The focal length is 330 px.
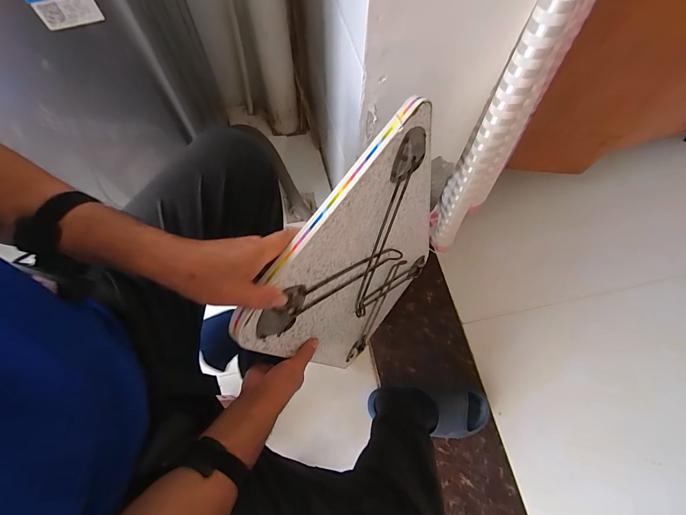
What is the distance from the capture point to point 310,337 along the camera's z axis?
0.534 m

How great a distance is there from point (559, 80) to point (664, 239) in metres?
0.751

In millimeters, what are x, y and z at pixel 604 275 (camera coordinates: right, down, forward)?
(809, 56, 1018)

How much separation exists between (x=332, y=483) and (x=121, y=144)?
0.813 m

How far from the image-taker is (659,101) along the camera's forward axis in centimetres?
76.3

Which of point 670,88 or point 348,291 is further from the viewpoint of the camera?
point 670,88

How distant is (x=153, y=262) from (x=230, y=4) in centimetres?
93.4

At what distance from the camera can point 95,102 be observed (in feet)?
1.921

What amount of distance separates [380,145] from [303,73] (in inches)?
32.47

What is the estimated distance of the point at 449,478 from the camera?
782 mm

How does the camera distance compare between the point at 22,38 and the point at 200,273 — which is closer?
the point at 200,273

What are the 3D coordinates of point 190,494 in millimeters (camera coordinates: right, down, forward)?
(-151, 235, 326)

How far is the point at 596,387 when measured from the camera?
922mm

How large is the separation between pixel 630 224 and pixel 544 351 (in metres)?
0.510

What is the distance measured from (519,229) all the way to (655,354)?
504 mm

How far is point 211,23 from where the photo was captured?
937 millimetres

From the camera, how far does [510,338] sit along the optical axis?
1.032 meters

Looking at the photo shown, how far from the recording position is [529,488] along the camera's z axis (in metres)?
0.839

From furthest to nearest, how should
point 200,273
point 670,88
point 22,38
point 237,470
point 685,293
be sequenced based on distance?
point 685,293 → point 670,88 → point 22,38 → point 237,470 → point 200,273

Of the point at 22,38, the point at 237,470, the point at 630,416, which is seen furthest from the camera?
the point at 630,416

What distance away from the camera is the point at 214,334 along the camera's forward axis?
70.6 centimetres

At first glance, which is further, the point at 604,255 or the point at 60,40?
the point at 604,255

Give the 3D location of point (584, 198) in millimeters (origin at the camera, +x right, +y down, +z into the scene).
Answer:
(797, -196, 1086)
